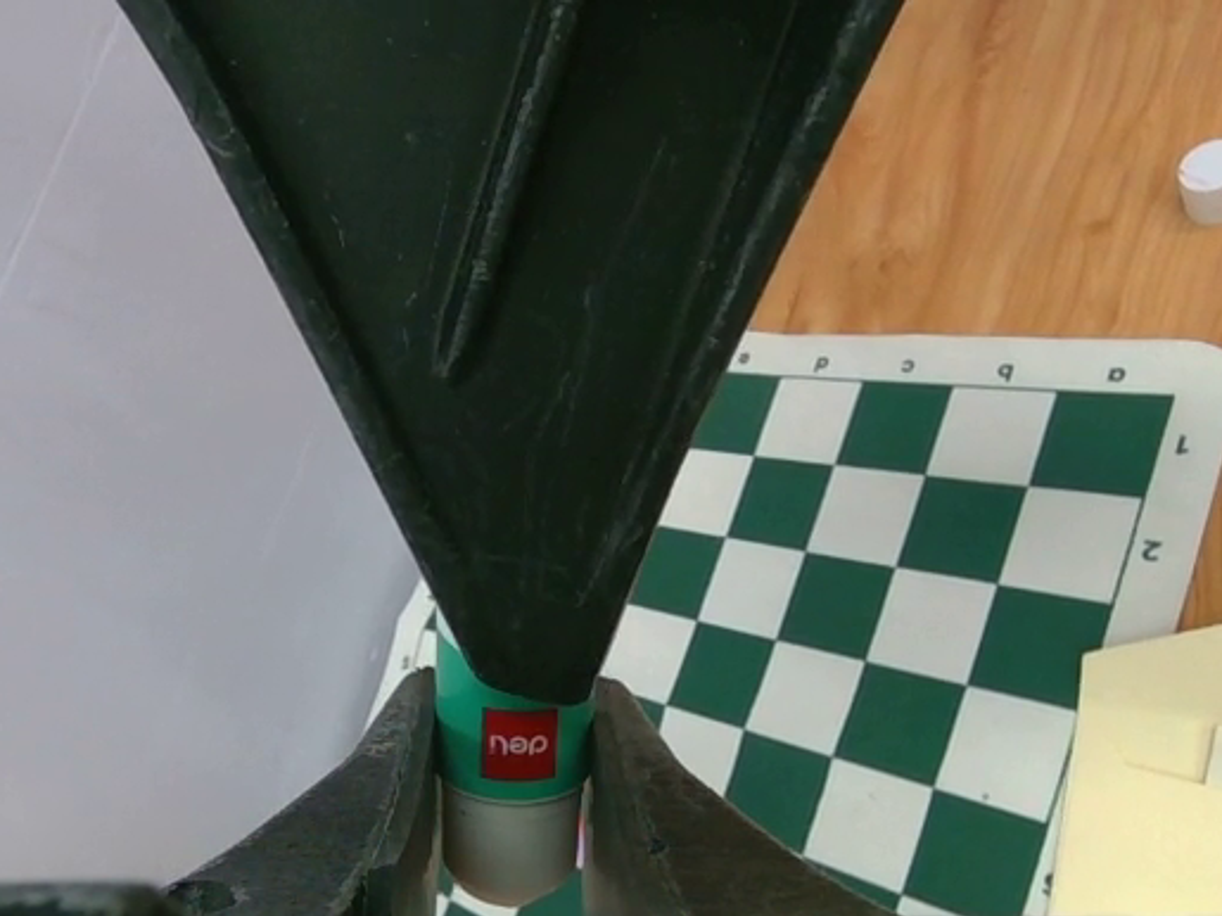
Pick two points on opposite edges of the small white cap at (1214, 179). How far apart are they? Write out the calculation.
Physical span ≈ 2.7 cm
Endpoints: (1211, 141), (1218, 224)
Span in pixels = √((1218 − 1211)² + (224 − 141)²) = 83 px
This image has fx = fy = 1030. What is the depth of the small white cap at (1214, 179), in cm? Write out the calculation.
Distance = focal length × physical span ÷ span in pixels = 1030 × 2.7 ÷ 83 = 33.5 cm
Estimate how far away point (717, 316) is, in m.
0.092
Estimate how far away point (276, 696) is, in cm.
49.3
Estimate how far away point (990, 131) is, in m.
0.416
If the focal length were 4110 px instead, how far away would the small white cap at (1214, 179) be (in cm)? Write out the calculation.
Distance = focal length × physical span ÷ span in pixels = 4110 × 2.7 ÷ 83 = 133.7 cm
